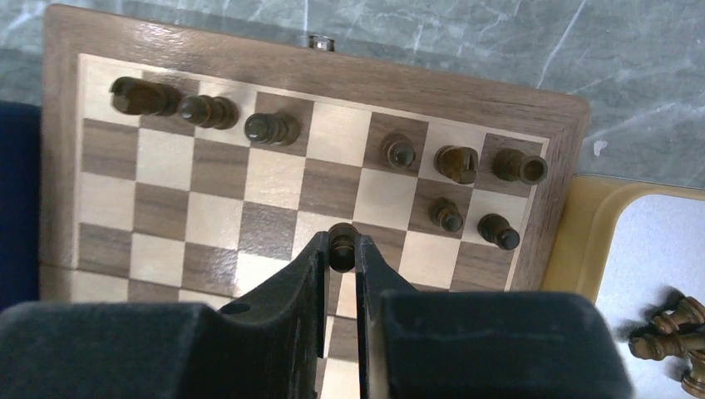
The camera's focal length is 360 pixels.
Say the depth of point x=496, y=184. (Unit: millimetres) 195 millimetres
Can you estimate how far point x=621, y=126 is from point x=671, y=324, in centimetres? 12.6 centimetres
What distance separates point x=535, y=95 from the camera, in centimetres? 18.6 centimetres
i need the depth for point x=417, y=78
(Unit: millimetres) 186 millimetres
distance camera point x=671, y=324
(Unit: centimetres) 21.9 centimetres
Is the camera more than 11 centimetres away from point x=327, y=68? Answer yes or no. yes
